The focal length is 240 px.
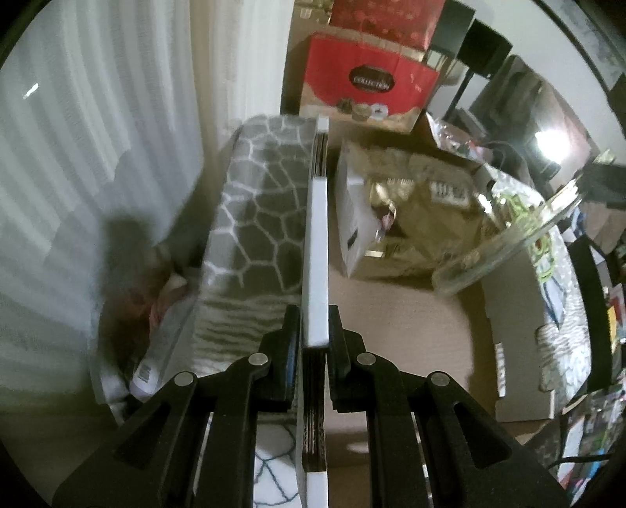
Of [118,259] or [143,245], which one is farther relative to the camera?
[143,245]

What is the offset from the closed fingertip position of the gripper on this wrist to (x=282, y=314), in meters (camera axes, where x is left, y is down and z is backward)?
(0.019, 0.007, -0.026)

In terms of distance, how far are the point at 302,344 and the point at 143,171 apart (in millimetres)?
328

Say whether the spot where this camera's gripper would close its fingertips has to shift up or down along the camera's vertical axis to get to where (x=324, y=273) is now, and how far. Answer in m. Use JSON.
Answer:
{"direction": "up", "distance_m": 0.025}

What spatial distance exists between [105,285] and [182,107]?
0.925 feet

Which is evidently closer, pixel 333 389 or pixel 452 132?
pixel 333 389

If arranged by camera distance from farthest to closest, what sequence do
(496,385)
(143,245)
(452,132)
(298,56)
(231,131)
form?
(452,132), (298,56), (143,245), (231,131), (496,385)

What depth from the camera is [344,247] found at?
0.172 meters

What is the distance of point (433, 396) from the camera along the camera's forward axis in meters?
0.056

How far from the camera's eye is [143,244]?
338 mm

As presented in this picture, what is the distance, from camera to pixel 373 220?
14.5 cm

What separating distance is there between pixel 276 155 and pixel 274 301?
5.85 inches

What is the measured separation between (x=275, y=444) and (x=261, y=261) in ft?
0.420

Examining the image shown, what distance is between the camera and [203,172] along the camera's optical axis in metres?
0.353

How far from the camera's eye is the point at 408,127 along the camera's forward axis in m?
0.581

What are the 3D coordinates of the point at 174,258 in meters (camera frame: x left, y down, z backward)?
(0.271, 0.015, -0.426)

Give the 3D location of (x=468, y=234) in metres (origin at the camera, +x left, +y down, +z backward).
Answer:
(-0.114, -0.012, -0.148)

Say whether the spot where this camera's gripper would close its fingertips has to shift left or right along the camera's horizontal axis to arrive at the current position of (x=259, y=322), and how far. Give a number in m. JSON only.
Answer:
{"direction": "left", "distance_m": 0.034}

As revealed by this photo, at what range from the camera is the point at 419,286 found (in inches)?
6.93

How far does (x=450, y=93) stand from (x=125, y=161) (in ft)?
3.944

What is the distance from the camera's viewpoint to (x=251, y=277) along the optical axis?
0.167 metres

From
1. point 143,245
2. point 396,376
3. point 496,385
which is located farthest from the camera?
point 143,245

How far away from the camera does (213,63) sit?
0.628 feet

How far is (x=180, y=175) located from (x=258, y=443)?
35.5 centimetres

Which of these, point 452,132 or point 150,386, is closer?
point 150,386

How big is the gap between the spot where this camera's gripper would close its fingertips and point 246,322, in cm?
4.9

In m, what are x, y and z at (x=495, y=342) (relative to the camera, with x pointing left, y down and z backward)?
(-0.158, 0.078, -0.152)
